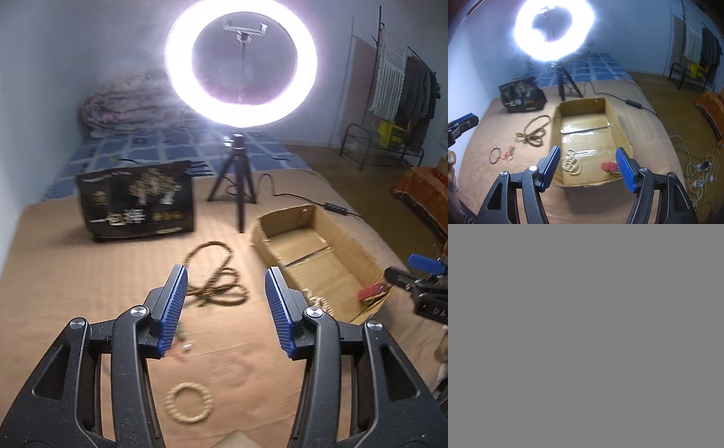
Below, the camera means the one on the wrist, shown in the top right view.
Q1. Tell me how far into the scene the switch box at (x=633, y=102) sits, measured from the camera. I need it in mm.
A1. 406 mm

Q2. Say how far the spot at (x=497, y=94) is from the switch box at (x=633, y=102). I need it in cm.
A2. 93.1 cm

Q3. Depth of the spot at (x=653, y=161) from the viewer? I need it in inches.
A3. 9.5 in

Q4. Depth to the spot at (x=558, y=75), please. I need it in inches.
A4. 14.4 in

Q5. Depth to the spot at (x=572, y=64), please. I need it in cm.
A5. 91.2 cm

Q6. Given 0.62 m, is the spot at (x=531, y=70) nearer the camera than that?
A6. No

